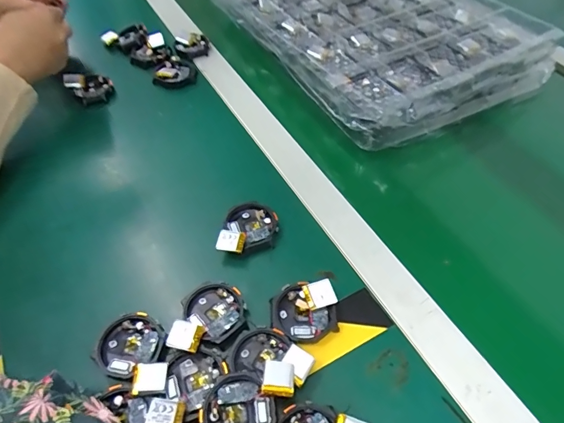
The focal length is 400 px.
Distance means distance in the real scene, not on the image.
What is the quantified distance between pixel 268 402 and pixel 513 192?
501 millimetres

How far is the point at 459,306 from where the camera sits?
587 millimetres

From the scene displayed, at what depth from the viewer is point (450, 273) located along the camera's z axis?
585mm

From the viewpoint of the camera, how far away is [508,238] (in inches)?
23.52

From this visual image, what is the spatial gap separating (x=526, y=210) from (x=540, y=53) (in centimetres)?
22.3

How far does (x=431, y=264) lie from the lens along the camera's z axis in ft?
1.905

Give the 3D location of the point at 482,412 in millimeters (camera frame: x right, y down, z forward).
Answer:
(141, 142, 285)

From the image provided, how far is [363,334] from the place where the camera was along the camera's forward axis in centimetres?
32.4

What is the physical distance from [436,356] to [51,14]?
0.561 metres

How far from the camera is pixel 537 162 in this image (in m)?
0.592

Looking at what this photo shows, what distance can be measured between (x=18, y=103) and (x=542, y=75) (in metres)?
0.651

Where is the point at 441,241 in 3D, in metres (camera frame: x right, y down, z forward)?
(0.229, 0.044, 0.579)

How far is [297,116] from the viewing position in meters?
0.618

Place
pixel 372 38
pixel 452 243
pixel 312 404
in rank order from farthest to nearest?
pixel 452 243 > pixel 372 38 > pixel 312 404

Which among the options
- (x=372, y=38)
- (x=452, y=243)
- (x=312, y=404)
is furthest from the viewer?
(x=452, y=243)

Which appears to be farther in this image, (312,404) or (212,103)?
(212,103)

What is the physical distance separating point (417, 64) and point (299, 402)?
399 millimetres

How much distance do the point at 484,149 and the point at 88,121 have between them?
21.85 inches

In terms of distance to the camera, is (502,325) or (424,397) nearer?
(424,397)

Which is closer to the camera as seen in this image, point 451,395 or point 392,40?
point 451,395

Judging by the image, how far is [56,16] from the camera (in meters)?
0.484

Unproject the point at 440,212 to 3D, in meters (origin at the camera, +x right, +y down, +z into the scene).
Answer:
(0.225, 0.002, 0.574)

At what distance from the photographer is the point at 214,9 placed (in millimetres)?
777
